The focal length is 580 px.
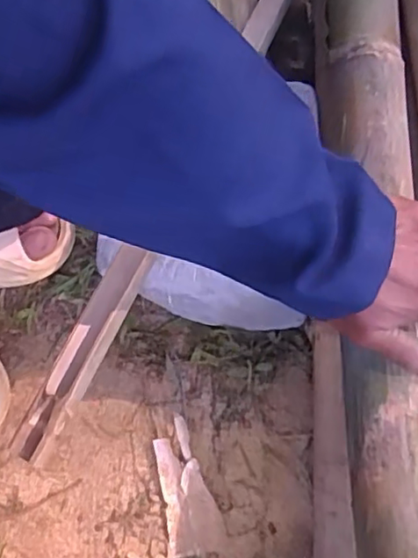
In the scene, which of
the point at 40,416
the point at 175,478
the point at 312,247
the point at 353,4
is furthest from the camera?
the point at 175,478

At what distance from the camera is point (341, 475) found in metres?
0.502

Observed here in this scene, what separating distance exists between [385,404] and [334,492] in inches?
5.02

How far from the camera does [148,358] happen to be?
57.6 centimetres

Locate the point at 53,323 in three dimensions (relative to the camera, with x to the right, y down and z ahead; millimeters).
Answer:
(-157, 41, 599)

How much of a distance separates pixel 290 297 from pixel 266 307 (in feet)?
0.471

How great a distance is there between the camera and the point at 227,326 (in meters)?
0.571

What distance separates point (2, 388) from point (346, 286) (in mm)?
343

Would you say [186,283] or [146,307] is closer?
[186,283]

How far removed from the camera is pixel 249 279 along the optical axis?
398mm

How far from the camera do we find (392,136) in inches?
17.13

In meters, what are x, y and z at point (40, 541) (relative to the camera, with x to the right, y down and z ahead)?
(-0.151, 0.225, 0.576)

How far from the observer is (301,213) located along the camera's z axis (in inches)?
12.86

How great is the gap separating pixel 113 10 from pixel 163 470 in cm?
44.7

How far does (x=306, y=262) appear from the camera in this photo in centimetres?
36.0

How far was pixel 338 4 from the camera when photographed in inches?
18.98

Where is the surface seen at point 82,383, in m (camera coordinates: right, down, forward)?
(-0.085, 0.066, 0.410)

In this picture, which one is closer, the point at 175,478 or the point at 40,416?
the point at 40,416

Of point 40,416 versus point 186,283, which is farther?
point 186,283

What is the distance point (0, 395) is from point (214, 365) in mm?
196

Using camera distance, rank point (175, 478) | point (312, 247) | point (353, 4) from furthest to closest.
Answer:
point (175, 478) > point (353, 4) > point (312, 247)

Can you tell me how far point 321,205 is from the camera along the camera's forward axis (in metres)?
0.334

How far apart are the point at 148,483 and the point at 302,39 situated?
0.468m
